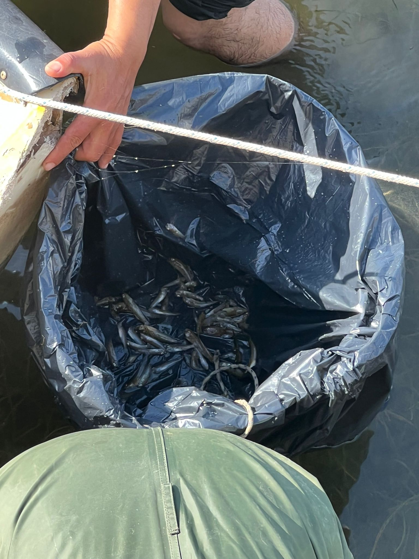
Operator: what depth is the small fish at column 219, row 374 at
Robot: 972 millimetres
